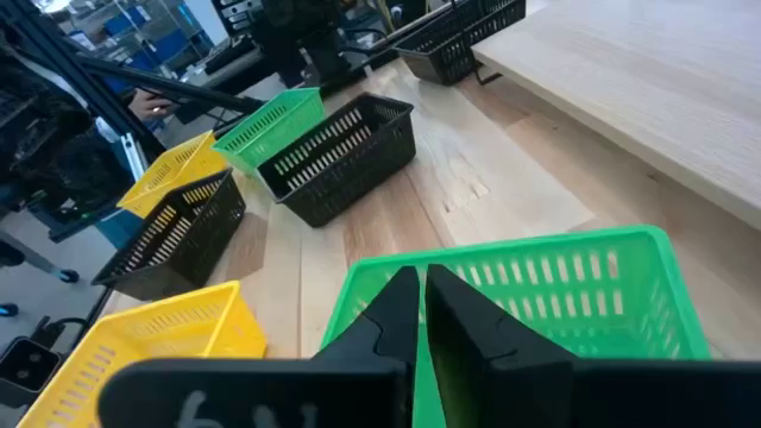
If only the left half of the picture were kept, would the yellow basket located at (196, 325) be cropped out?
no

To centre the yellow basket located at (196, 325) by extending the frame, which side should I extend, left or right?
left

Scanning the photo from its right edge to its left, does the centre come before or after the green basket located at (590, 285)?
after

